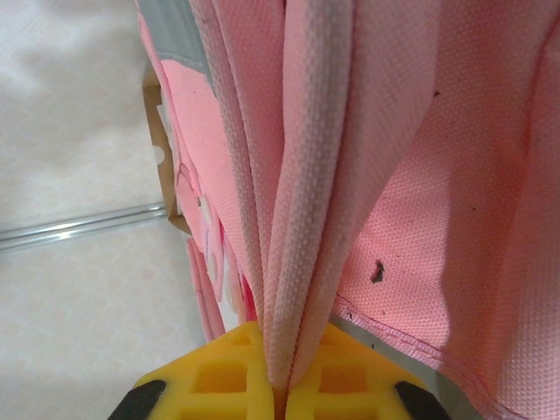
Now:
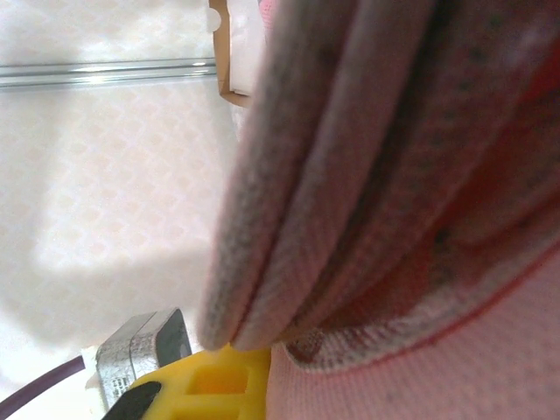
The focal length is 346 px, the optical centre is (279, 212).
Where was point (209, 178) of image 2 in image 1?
[171, 314]
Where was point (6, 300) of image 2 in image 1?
out of view
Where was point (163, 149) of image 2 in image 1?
[122, 292]
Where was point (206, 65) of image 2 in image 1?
[160, 208]
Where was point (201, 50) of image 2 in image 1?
[154, 197]
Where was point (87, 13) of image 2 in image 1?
[45, 185]
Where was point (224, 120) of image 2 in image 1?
[181, 254]
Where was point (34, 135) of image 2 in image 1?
out of view
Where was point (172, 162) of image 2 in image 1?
[132, 303]
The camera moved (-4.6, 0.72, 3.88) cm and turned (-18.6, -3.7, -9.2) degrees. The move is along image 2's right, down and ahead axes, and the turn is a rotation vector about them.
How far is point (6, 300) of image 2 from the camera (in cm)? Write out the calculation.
In image 1: out of view, so can't triangulate
Estimated depth ≈ 59.2 cm
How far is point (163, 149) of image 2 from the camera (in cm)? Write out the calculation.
In image 1: (122, 292)
Lens distortion: small
Corrected for the turn = (122, 292) rotated by (18.6, 3.7, 9.2) degrees = (148, 155)
Shift in x = 148 − 163 = -15 px
Pixels from centre = 148 − 279 = -131 px
Depth = (focal length × move right − pixels from centre × move ahead) / shift = (346 × (-4.6) − (-131) × 3.88) / (-15) = (-1591.6 − (-508.28)) / (-15) = -1083.32 / (-15) = 72.2 cm
